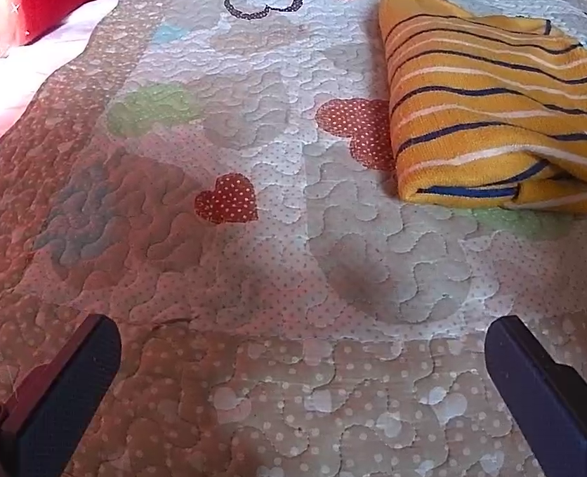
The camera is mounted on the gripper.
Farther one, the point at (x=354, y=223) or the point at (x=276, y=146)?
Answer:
The farther one is the point at (x=276, y=146).
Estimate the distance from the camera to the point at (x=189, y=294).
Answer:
Maybe 22.3 cm.
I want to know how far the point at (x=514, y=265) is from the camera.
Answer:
The point at (x=514, y=265) sits about 22.5 cm away.
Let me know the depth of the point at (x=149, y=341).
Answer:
Around 20.2 cm.
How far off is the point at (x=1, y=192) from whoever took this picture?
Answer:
Looks like 27.4 cm.
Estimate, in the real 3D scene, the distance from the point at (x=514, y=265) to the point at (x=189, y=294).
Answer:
Just about 18.1 cm.
